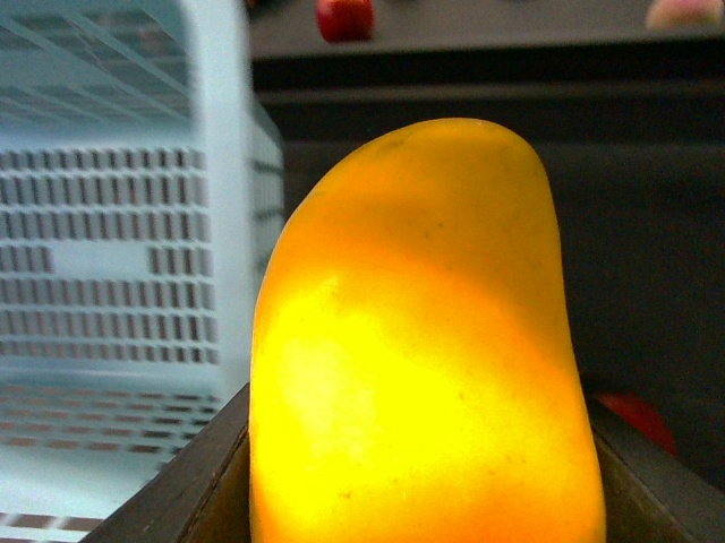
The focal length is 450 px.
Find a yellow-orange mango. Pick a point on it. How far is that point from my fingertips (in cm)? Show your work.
Where the fingertips would meet: at (398, 378), depth ≈ 10.0 cm
Yellow-orange mango: at (419, 363), depth ≈ 6.4 cm
Forward = object depth − fingertip depth = 6.4 − 10.0 = -3.6 cm
Right of the fingertips ≈ 0.0 cm
Down from the fingertips ≈ -1.0 cm
Total distance = √(forward² + right² + down²) = √((-3.6)² + 0.0² + (-1.0)²) = 3.7 cm
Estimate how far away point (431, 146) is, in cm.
7.6
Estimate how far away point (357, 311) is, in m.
0.07
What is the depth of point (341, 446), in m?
0.06
